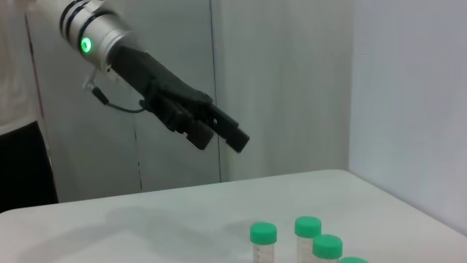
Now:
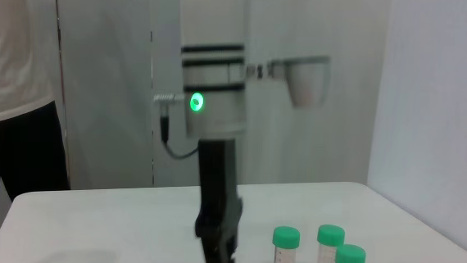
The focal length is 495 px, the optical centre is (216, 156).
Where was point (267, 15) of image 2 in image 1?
[238, 11]
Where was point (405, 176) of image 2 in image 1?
[384, 159]
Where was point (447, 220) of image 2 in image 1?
[428, 200]
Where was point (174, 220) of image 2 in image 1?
[158, 225]
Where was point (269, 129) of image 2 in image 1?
[250, 124]
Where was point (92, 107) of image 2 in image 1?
[71, 117]
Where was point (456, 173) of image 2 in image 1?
[433, 152]
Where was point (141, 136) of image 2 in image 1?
[124, 142]
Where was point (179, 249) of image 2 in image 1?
[163, 254]
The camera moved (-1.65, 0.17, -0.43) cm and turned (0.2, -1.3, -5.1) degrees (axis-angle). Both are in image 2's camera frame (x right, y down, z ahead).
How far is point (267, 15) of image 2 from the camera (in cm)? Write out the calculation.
Same point in image 1: (238, 11)
Lens distortion: small
Corrected for the turn = (238, 11) rotated by (-0.2, 1.3, 5.1) degrees = (262, 16)
Shift in x = 262 − 267 = -5 px, too small to triangulate
Depth ≈ 176.1 cm
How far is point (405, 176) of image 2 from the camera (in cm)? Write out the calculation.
Same point in image 1: (384, 159)
Lens distortion: small
Corrected for the turn = (384, 159) rotated by (-0.2, 1.3, 5.1) degrees = (396, 176)
Shift in x = 396 − 405 = -9 px, too small to triangulate
Depth ≈ 84.6 cm
